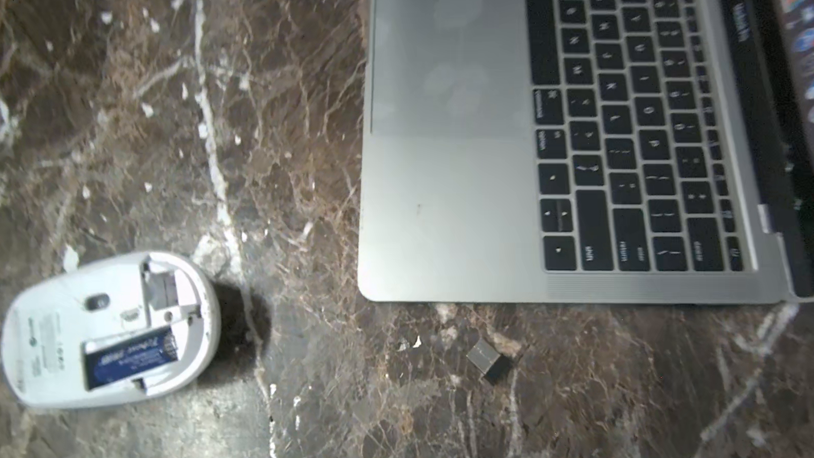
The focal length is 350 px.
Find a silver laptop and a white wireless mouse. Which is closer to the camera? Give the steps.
Silver laptop: at (624, 141), depth ≈ 18.8 cm
White wireless mouse: at (113, 332), depth ≈ 14.6 cm
Depths: 14.6 < 18.8
Closer to the camera: white wireless mouse
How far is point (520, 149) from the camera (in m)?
0.19
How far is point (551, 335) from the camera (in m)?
0.17
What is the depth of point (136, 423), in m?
0.17
